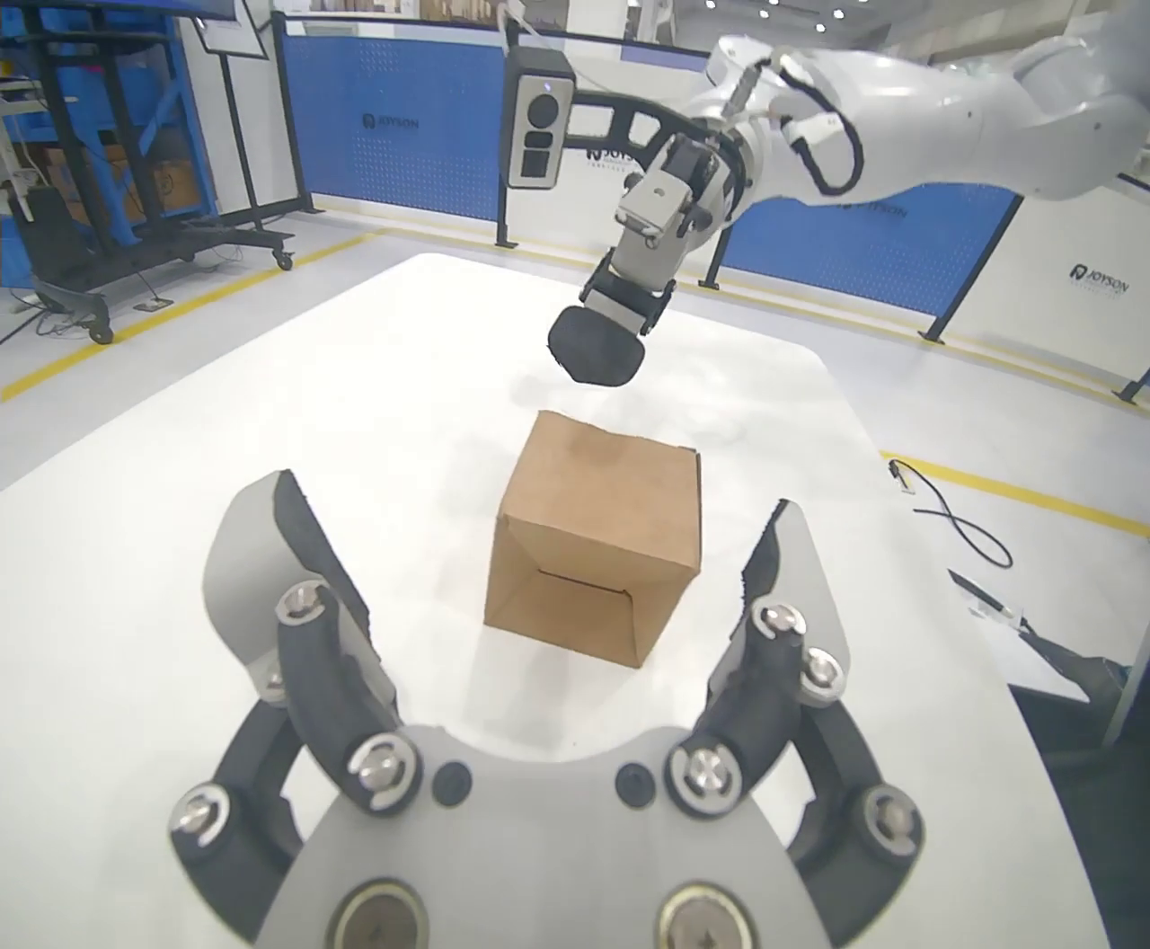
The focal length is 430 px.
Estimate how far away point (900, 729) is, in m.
0.203
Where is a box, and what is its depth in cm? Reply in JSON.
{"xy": [535, 530], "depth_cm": 16.3}
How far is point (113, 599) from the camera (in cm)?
18.9
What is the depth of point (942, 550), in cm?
119.9
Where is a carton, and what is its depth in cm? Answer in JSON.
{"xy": [597, 530], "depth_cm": 16.3}
